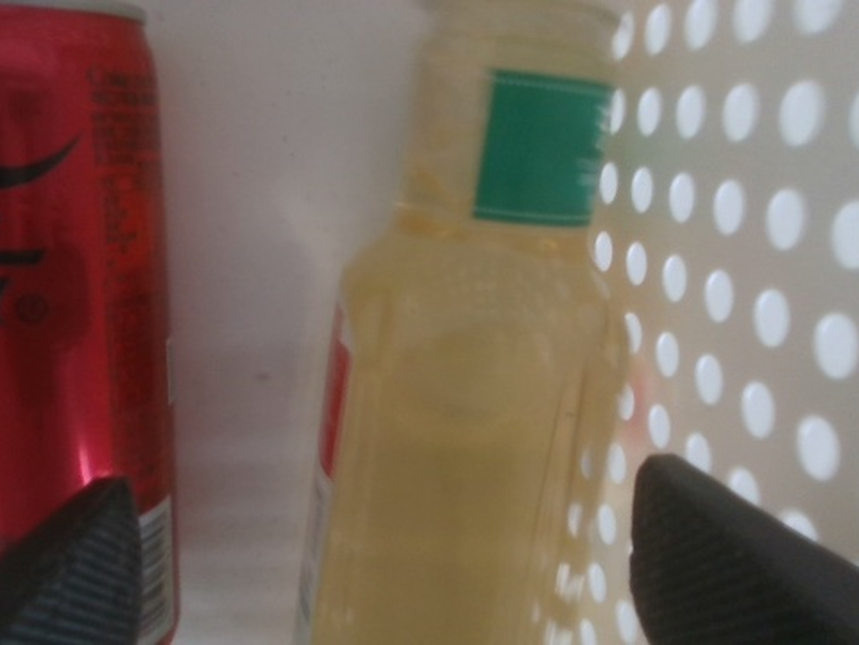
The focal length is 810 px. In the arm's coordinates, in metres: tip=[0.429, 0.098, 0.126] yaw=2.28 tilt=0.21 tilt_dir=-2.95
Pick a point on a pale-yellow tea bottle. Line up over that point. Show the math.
Pale-yellow tea bottle: pixel (462, 412)
Going straight down, the gripper lands at: (367, 452)
Gap right in the picture: about 0.018 m
Gap up in the picture: about 0.007 m
Picture right, in the arm's axes = (cos(yaw), sin(yaw)) = (cos(2.28), sin(2.28)) = (-0.651, 0.759)
Picture up, in the arm's axes = (-sin(yaw), cos(yaw)) = (-0.759, -0.651)
Move = gap right * picture right + gap up * picture up = 0.018 * (-0.651, 0.759) + 0.007 * (-0.759, -0.651) = (-0.017, 0.009) m
Target = tip + move = (0.429, 0.098) + (-0.017, 0.009) = (0.412, 0.107) m
Length of the move = sqrt((-0.017)^2 + 0.009^2) = 0.019 m
Lined up before the move (within 0.02 m)? 0.019 < 0.02, so yes
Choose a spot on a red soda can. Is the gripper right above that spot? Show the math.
Red soda can: pixel (8, 287)
Going straight down, the gripper lands at: (367, 452)
Gap right in the picture: about -0.064 m
Gap up in the picture: about 0.033 m
Picture right, in the arm's axes = (cos(yaw), sin(yaw)) = (cos(2.28), sin(2.28)) = (-0.651, 0.759)
Picture up, in the arm's axes = (-sin(yaw), cos(yaw)) = (-0.759, -0.651)
Move = gap right * picture right + gap up * picture up = -0.064 * (-0.651, 0.759) + 0.033 * (-0.759, -0.651) = (0.017, -0.070) m
Target = tip + move = (0.429, 0.098) + (0.017, -0.070) = (0.446, 0.028) m
Length of the move = sqrt(0.017^2 + (-0.070)^2) = 0.072 m
Lined up (within 0.02 m)? 0.072 >= 0.02, so no
